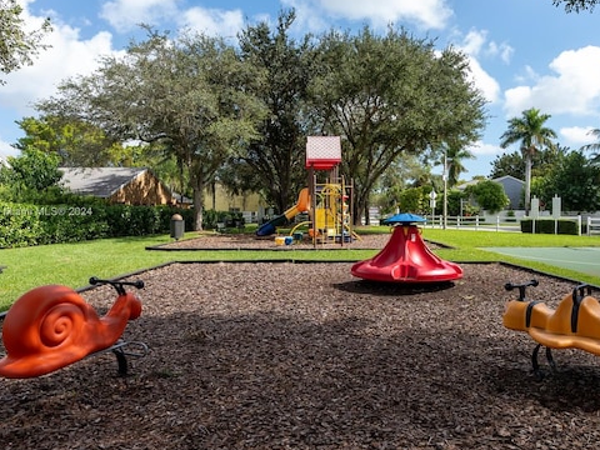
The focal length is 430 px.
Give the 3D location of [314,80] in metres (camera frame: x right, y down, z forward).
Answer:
(0.86, -8.33, 24.79)

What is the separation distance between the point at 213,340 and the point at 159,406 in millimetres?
1575

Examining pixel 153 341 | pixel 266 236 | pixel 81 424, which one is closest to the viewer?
pixel 81 424

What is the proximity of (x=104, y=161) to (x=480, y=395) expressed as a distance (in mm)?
25950

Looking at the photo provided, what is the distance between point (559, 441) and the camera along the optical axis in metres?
2.62

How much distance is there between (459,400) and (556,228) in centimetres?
2560

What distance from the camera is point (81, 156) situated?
78.7 ft

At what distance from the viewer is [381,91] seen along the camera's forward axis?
22.2 m

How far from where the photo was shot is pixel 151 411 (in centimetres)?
326

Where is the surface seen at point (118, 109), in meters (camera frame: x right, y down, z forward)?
(-8.39, -5.39, 20.74)

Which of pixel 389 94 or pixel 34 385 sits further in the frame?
pixel 389 94

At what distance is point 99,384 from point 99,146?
72.9 ft

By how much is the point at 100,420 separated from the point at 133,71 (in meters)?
21.1

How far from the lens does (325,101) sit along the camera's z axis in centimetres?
2491

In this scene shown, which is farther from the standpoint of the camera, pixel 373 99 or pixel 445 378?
pixel 373 99

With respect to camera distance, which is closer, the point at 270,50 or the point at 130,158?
the point at 270,50

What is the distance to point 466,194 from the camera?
52.5 m

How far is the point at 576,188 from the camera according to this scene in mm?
47306

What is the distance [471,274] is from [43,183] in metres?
32.8

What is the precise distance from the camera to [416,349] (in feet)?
14.6

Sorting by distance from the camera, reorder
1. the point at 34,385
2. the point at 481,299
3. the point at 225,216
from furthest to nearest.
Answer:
the point at 225,216
the point at 481,299
the point at 34,385

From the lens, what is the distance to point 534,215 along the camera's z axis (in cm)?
2764

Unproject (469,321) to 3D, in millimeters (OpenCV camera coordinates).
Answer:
(2165, 1233, 5432)
